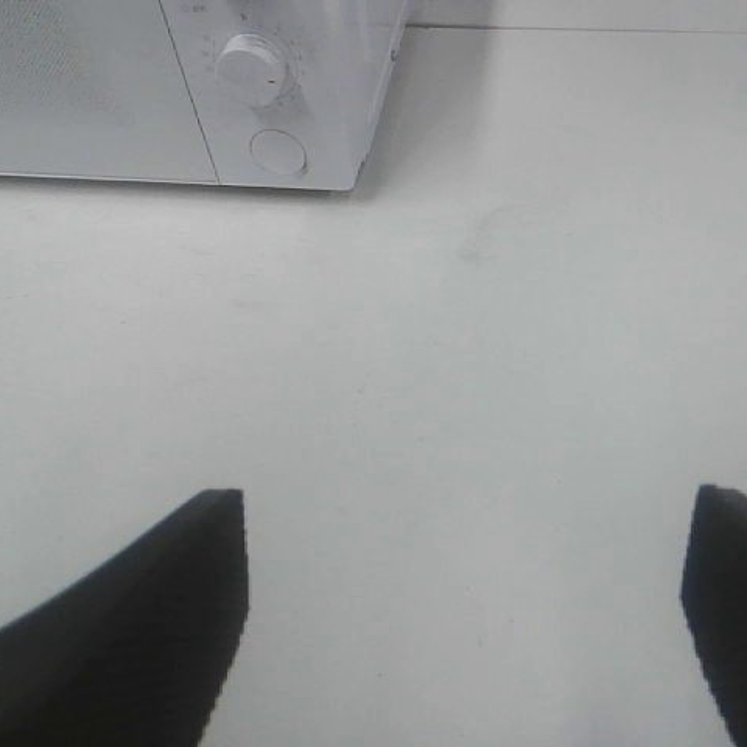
How far is the microwave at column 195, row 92 in front of your fingers, counting only the direction they point?
0.403 metres in the pointing direction.
How far is the round button at column 279, row 151 in front of your fingers, counting only the direction they point?
0.417 metres in the pointing direction.
Could you tell me the side and height adjustment to line the gripper up with the round button at column 279, row 151?
0.111 metres left and 0.008 metres up.
Tell me which way, left or right, the TCP should go for the microwave.
That's left.
